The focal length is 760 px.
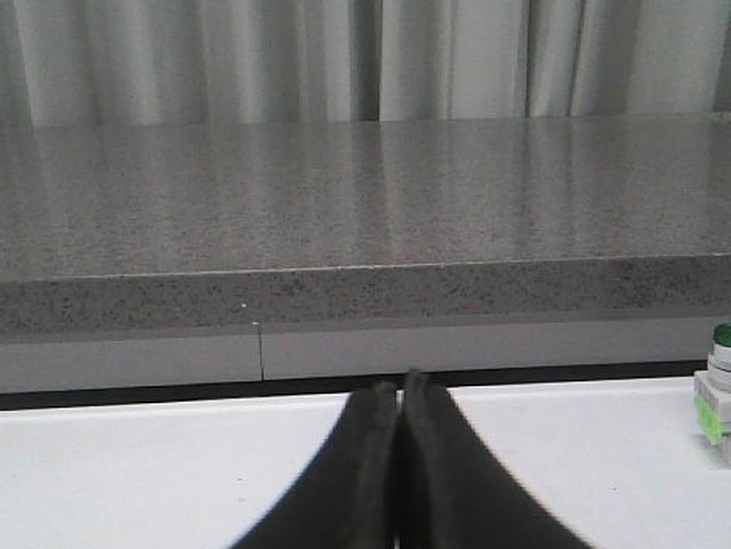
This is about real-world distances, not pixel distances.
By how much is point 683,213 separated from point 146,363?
42.6cm

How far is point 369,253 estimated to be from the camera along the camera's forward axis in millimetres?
536

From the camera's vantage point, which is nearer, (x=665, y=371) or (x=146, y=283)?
(x=146, y=283)

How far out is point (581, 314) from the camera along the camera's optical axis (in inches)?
20.63

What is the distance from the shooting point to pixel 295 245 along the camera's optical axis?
0.561m

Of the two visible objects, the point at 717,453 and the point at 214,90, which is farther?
the point at 214,90

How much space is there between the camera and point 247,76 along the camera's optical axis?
1.077m

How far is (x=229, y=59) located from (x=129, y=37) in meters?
0.135

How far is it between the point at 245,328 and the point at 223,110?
0.660 meters

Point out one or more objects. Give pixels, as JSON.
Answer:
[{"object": "grey ledge", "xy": [367, 220]}]

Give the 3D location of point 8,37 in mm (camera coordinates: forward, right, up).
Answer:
(1074, -491, 326)

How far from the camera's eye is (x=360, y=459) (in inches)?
3.79

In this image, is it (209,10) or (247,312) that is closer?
(247,312)

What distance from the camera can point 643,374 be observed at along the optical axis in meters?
0.553

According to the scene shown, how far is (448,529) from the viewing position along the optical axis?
0.255ft

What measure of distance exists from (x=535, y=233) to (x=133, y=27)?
71.3cm

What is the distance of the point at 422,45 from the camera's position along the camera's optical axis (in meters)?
1.081

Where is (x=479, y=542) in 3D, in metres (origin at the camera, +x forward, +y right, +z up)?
(0.075, 0.011, -0.026)
